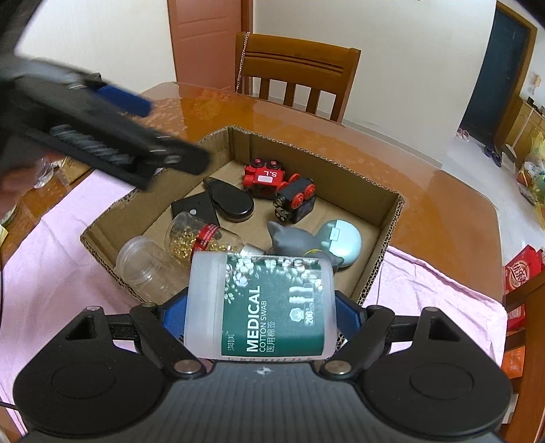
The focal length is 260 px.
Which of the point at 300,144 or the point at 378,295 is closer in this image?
the point at 378,295

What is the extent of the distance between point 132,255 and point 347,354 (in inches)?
8.32

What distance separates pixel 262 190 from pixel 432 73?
176.9 centimetres

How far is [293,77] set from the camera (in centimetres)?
68.6

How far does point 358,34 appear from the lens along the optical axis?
1367 mm

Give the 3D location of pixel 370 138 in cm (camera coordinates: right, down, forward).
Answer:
(20.2, -17.2, 47.8)

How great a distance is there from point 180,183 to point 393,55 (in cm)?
180.2

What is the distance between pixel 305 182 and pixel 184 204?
145 millimetres

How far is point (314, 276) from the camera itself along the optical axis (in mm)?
135

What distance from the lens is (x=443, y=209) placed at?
1.187ft

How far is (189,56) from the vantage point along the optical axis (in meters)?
1.391

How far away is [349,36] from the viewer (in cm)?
140.7

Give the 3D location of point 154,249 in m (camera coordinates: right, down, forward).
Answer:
(-0.112, 0.026, 0.224)

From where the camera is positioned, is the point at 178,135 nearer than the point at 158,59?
Yes

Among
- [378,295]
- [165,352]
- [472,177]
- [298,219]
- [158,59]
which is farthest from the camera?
[472,177]

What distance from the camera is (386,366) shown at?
0.185ft

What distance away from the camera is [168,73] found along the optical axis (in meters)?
1.281

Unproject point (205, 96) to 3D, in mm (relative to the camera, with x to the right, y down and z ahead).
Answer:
(-165, -315, 571)

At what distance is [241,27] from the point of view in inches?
64.46

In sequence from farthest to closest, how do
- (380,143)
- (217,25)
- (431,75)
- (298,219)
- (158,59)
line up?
1. (217,25)
2. (431,75)
3. (158,59)
4. (380,143)
5. (298,219)

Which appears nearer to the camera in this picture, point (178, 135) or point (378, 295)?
point (378, 295)

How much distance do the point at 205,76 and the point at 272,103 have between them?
143.6 centimetres

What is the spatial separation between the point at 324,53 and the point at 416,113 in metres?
1.362
